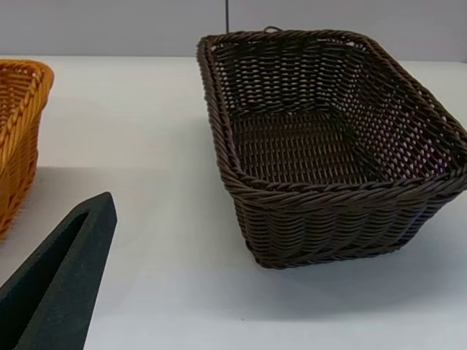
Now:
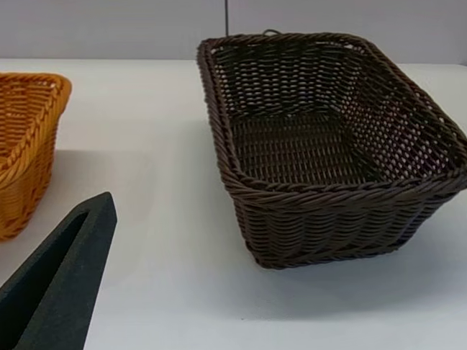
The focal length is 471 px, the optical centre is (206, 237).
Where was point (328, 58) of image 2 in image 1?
[329, 56]
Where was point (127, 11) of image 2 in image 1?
[126, 8]
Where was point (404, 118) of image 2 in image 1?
[406, 116]
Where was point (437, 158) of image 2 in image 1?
[439, 157]
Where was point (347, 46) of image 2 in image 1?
[349, 43]
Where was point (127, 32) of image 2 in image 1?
[126, 29]
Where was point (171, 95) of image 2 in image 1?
[171, 93]
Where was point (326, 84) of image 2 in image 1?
[327, 82]
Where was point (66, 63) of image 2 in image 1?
[63, 59]
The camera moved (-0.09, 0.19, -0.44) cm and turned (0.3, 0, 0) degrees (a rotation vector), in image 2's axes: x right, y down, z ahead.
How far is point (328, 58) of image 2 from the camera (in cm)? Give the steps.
Match in image 1: (329, 56)
Lens distortion: too large to triangulate
Depth ~ 56.1 cm
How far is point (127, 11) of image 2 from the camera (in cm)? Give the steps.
Match in image 1: (126, 8)
Lens distortion: too large to triangulate
Depth ~ 70.8 cm
